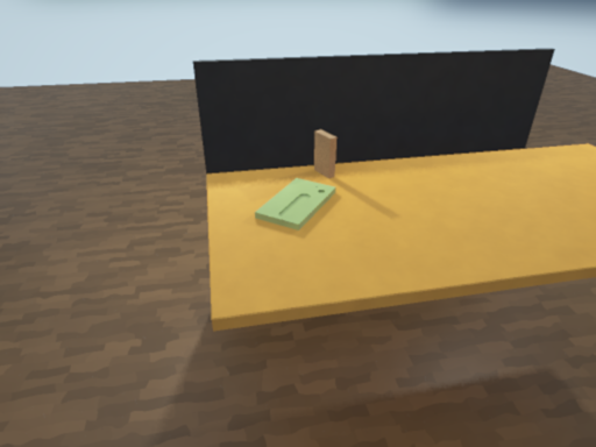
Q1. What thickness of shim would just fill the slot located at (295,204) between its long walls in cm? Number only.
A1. 2.9

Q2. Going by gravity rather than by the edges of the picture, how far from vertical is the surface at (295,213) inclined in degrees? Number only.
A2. 83

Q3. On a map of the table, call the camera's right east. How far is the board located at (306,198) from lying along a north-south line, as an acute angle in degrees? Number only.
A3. 27

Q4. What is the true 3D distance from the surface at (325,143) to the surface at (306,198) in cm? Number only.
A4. 18.3

